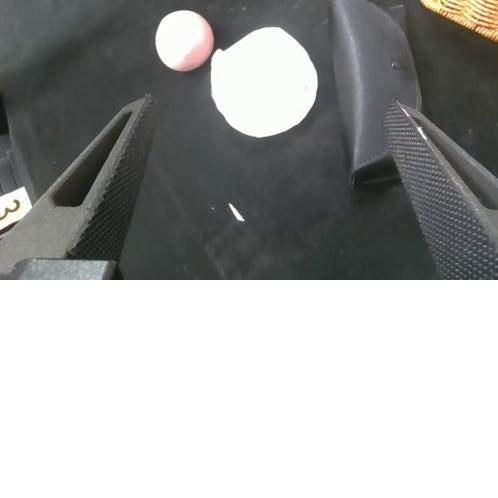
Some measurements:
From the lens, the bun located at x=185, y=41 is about 345 mm away.
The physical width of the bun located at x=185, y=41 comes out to 66 mm.
